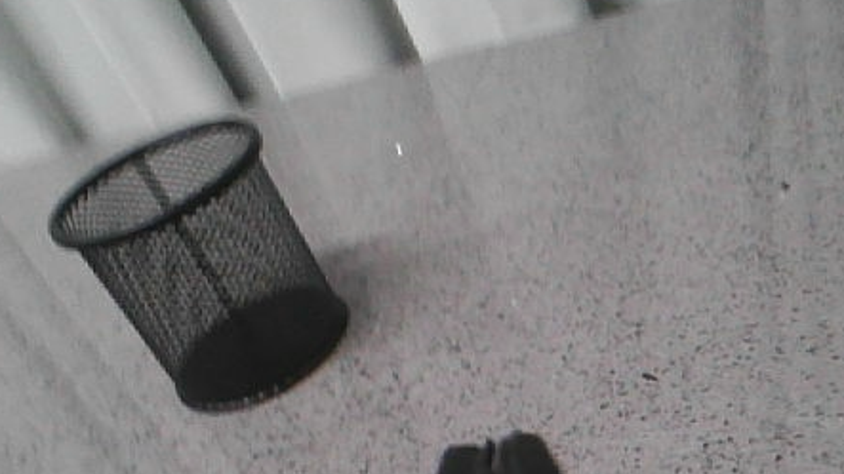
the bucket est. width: 0.075 m
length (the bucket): 0.124 m
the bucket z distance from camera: 0.356 m
